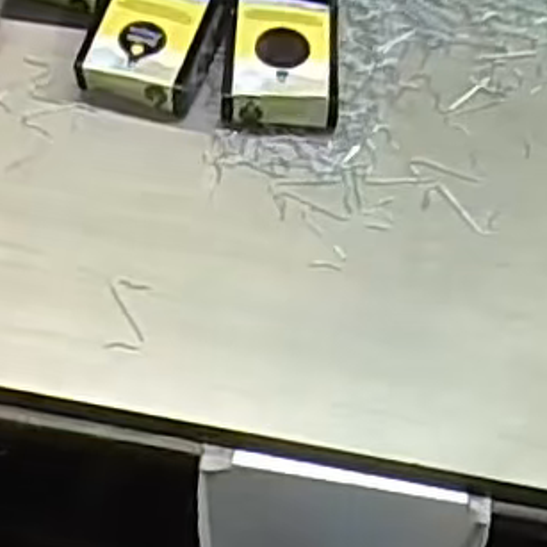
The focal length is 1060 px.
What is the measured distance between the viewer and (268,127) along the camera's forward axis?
1.686ft

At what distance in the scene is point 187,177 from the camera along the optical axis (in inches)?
19.63

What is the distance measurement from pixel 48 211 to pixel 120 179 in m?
0.037

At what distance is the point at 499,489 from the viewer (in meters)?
0.429

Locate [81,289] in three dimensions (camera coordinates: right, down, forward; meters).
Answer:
(-0.083, 0.007, 0.459)

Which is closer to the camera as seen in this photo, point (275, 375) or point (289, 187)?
point (275, 375)

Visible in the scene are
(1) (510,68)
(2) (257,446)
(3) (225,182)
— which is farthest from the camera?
(1) (510,68)

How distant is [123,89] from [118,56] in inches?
0.63

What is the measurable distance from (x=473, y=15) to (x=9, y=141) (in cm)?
24.9

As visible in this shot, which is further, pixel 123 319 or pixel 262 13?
pixel 262 13

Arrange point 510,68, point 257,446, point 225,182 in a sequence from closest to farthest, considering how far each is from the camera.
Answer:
point 257,446, point 225,182, point 510,68

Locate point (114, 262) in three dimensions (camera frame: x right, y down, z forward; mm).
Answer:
(-70, -5, 468)

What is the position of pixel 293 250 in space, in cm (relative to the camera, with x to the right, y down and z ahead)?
(0.9, -1.0, 48.1)

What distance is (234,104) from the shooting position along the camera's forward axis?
0.508 meters

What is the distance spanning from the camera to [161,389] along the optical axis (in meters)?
0.438

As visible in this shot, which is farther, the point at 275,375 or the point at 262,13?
the point at 262,13

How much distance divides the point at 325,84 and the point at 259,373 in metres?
0.146

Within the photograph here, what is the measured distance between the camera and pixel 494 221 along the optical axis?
49.3cm

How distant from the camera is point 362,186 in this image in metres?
0.501

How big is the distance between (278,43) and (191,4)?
51 mm

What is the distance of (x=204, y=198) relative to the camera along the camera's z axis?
0.492m

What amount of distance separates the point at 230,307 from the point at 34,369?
88 millimetres

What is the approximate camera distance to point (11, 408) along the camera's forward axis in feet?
1.442
